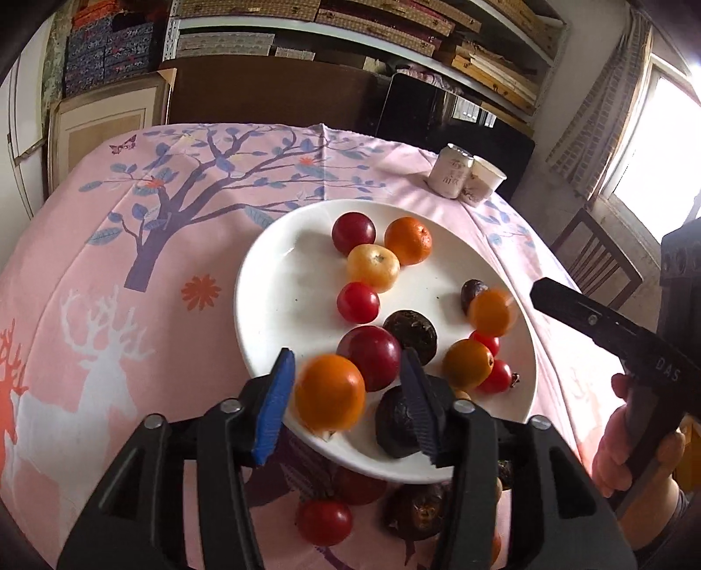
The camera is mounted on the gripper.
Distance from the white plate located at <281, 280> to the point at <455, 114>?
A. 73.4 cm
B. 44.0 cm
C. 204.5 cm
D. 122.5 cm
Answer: D. 122.5 cm
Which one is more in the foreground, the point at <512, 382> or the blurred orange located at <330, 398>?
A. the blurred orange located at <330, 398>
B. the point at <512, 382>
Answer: A. the blurred orange located at <330, 398>
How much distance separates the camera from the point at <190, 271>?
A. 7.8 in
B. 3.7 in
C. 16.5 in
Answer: A. 7.8 in
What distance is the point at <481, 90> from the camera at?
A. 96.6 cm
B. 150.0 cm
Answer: A. 96.6 cm
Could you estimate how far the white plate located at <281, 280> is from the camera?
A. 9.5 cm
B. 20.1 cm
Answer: B. 20.1 cm
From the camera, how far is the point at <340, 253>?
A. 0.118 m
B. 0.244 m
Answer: B. 0.244 m
